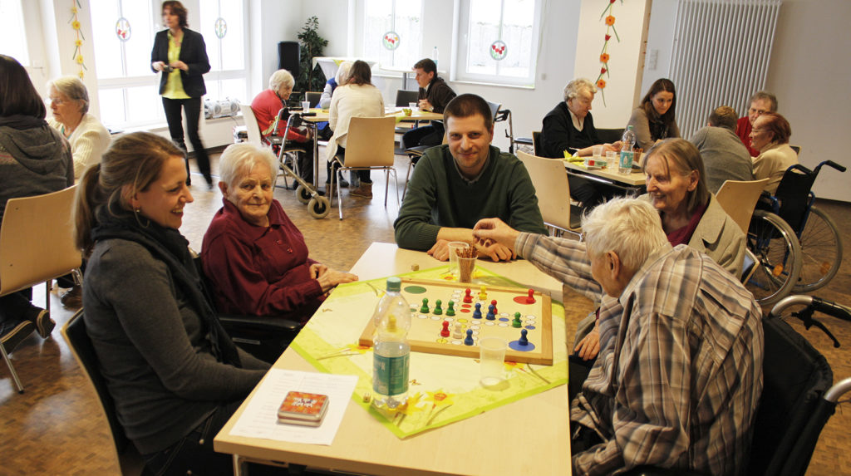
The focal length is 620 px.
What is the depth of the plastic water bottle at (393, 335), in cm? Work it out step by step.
Endpoints: (392, 277), (390, 409)
True size ≈ 29.1 cm
Apparent size = √((392 - 390)² + (409 - 277)²) = 132 px
Depth = focal length × true size / apparent size = 620 × 29.1 / 132 = 136.7 cm
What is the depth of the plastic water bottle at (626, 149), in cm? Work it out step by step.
Endpoints: (629, 126), (625, 173)
True size ≈ 30.7 cm
Apparent size = √((629 - 625)² + (173 - 126)²) = 47 px
Depth = focal length × true size / apparent size = 620 × 30.7 / 47 = 405.0 cm
